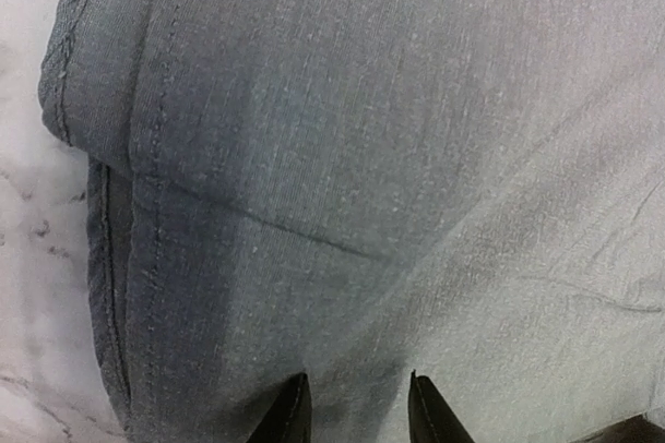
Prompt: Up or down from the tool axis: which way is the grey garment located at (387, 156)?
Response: up

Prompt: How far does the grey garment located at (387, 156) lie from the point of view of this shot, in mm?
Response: roughly 92mm

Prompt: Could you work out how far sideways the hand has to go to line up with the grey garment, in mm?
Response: right 7mm

